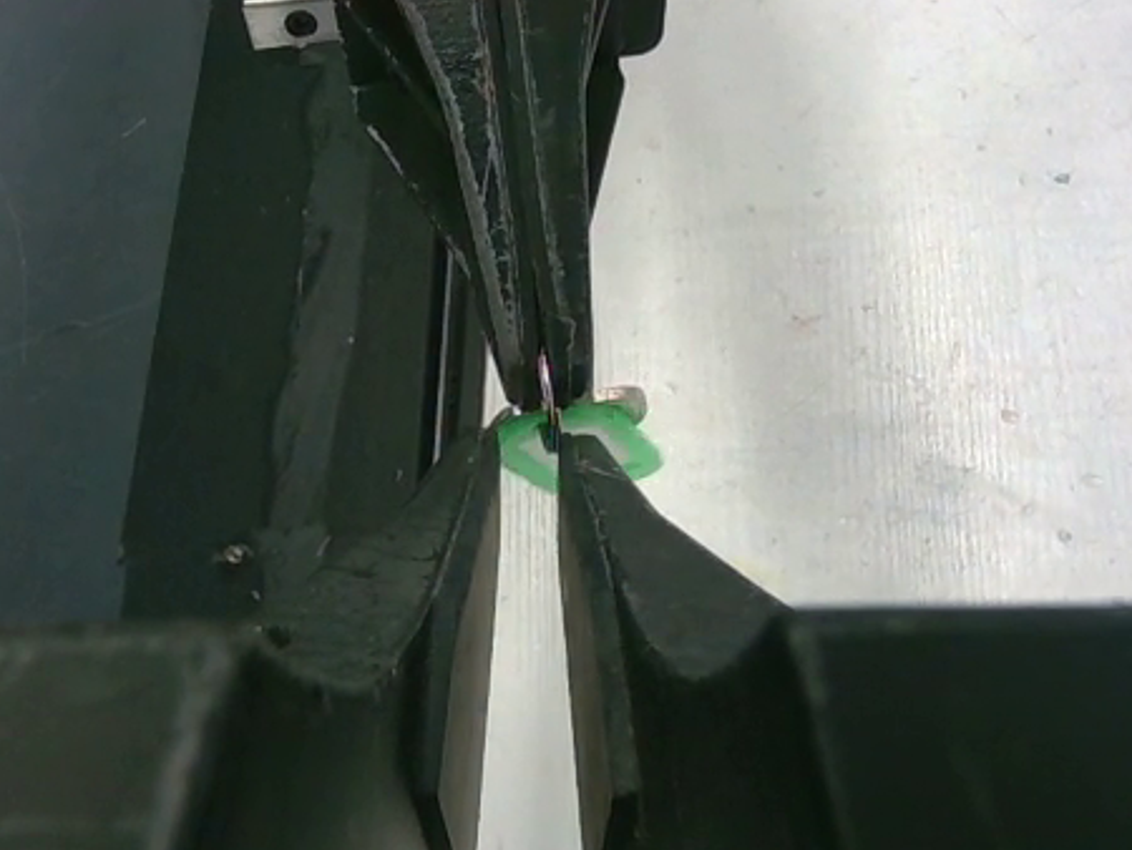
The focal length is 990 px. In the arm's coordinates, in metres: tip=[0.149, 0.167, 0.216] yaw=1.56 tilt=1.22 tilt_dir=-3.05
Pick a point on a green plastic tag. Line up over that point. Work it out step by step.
Green plastic tag: pixel (602, 421)
Where the gripper would land: (523, 455)
Error right in the picture ≈ 0.012 m
Error up in the picture ≈ 0.004 m
Picture right, in the arm's axes = (cos(yaw), sin(yaw)) = (cos(1.56), sin(1.56)) = (0.011, 1.000)
Picture up, in the arm's axes = (-sin(yaw), cos(yaw)) = (-1.000, 0.011)
Move = error right × picture right + error up × picture up = 0.012 × (0.011, 1.000) + 0.004 × (-1.000, 0.011) = (-0.004, 0.012) m
Goal = tip + move = (0.149, 0.167) + (-0.004, 0.012) = (0.145, 0.179) m
Length of the move = √((-0.004)² + 0.012²) = 0.013 m
Lined up to begin with (within 0.02 m)? 0.013 < 0.02, so yes
